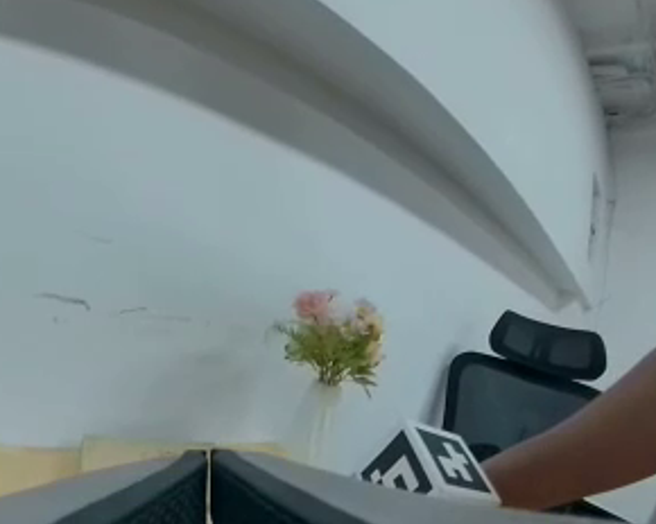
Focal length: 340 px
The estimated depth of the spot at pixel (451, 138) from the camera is 80.4 cm.
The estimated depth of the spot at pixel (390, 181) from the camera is 84.5 cm.
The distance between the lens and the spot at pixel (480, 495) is 19.5 cm.
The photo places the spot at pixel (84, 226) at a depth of 38.7 cm.
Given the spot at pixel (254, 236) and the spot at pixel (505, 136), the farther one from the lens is the spot at pixel (505, 136).
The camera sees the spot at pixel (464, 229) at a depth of 115.7 cm.
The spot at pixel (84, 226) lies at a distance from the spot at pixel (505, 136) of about 102.4 cm.
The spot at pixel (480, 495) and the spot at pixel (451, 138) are 76.8 cm apart.
